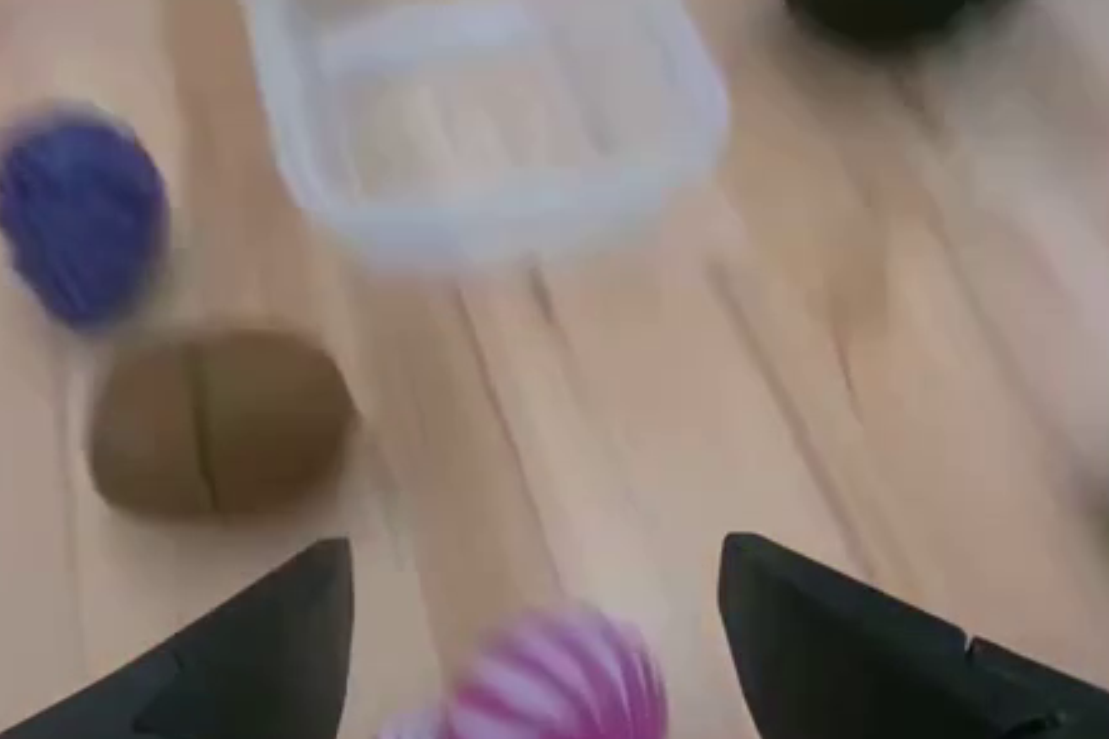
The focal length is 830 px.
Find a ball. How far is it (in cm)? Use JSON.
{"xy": [79, 188], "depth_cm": 22.9}
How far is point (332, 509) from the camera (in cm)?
22.8
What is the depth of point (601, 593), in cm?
21.6
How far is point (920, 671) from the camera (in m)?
0.067
